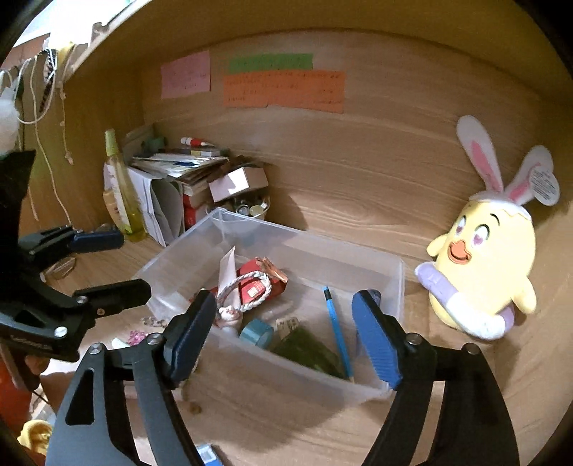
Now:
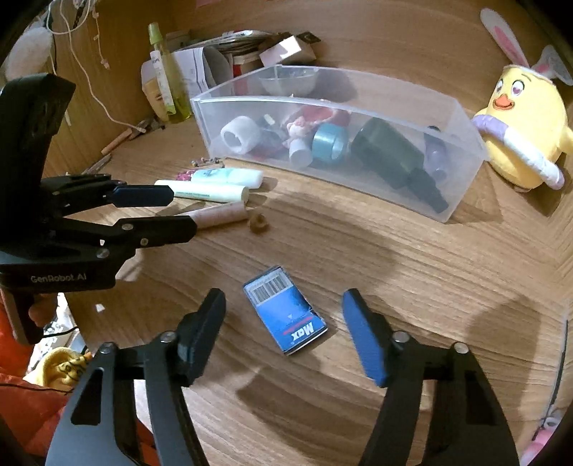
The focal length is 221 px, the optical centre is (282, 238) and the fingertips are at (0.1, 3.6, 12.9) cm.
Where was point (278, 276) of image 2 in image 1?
[206, 451]
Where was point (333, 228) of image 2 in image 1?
[250, 417]
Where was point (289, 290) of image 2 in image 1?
[214, 461]
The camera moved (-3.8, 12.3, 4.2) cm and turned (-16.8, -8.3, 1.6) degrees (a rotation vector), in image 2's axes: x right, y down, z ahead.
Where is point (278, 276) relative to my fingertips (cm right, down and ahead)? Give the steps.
Match in image 1: (206, 451)
Lens distortion: too large to triangulate
Estimated depth ~ 13.1 cm
Right of the camera = (x - centre x) * depth / focal length = (278 - 282) * 13.1 / 221 = -0.2 cm
Down from the camera = (y - centre y) * depth / focal length = (276 - 238) * 13.1 / 221 = 2.3 cm
From the fingertips = (right, down, depth) - fingertips = (-0.2, 2.3, 13.1) - (0.1, 3.6, 12.9) = (-0.3, -1.3, 0.2) cm
Is that point where the fingertips would close? maybe
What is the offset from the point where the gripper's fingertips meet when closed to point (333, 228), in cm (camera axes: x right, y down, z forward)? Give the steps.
Match in image 1: (250, 417)
Lens distortion: too large to triangulate
Estimated depth ~ 15.9 cm
Right of the camera = (x - centre x) * depth / focal length = (333 - 282) * 15.9 / 221 = 3.7 cm
Down from the camera = (y - centre y) * depth / focal length = (228 - 238) * 15.9 / 221 = -0.7 cm
From the fingertips = (right, down, depth) - fingertips = (3.7, -0.7, 15.9) - (0.1, 3.6, 12.9) = (3.6, -4.3, 3.0) cm
Is that point where the fingertips would close? no
